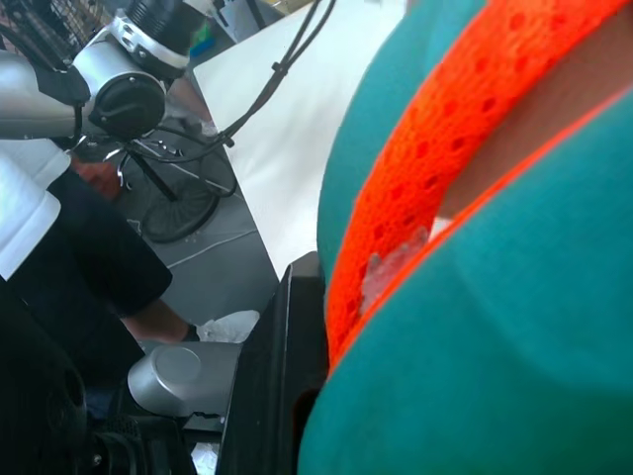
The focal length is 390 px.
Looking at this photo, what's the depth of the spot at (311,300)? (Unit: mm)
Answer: 72 mm
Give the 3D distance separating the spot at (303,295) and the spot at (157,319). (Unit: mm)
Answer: 993 mm
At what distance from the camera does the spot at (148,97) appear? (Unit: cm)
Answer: 34.7 cm
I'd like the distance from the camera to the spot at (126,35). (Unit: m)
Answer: 0.327 m
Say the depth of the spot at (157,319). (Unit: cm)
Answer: 96.9 cm
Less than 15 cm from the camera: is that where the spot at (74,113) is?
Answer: no
